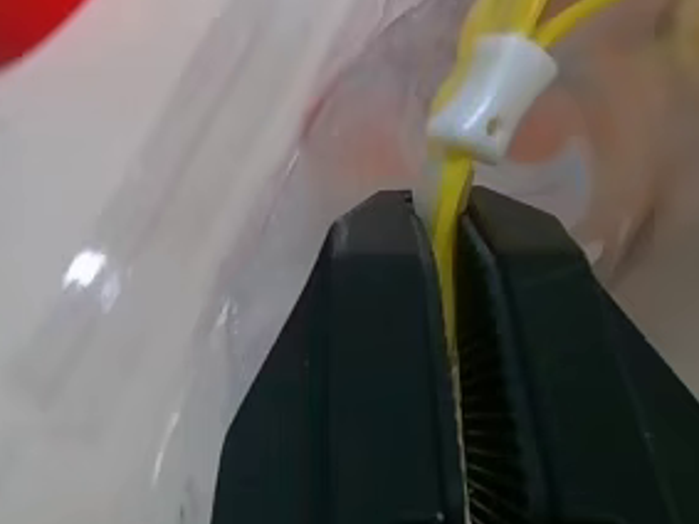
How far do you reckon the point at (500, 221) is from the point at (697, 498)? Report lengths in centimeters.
About 2.9 centimeters.

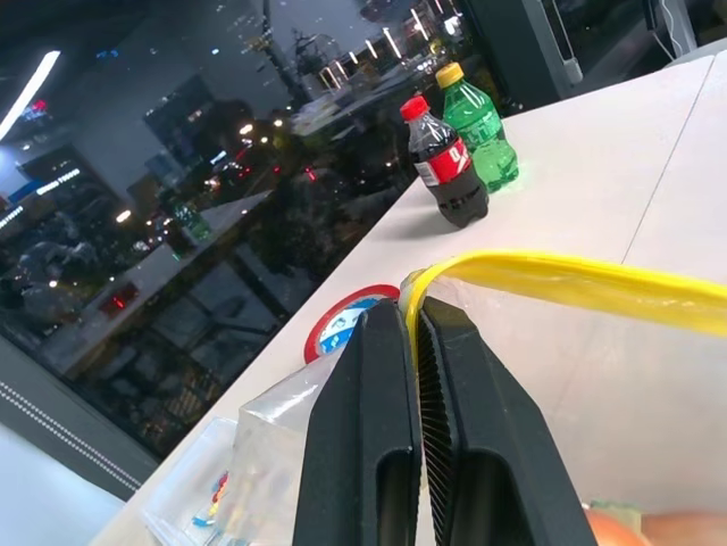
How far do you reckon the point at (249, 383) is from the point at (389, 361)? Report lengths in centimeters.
About 52.6 centimeters.

